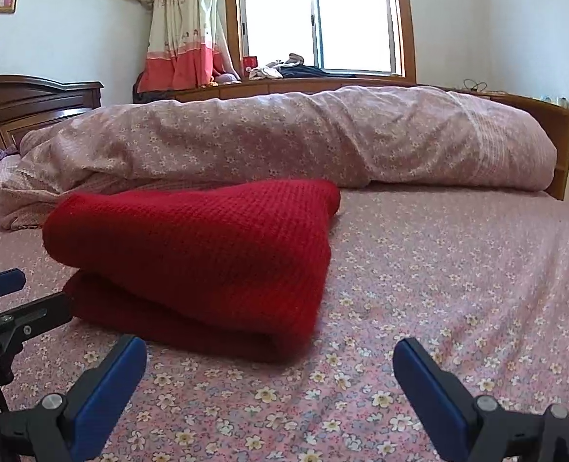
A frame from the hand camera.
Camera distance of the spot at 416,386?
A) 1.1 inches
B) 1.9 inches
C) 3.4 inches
C
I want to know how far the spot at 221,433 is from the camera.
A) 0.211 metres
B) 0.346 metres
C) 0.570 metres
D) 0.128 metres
D
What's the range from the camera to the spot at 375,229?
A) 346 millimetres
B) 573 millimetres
A
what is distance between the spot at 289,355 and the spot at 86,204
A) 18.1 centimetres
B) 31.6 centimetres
A
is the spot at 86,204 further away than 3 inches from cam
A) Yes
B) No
A
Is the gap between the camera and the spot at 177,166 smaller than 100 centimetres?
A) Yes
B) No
A
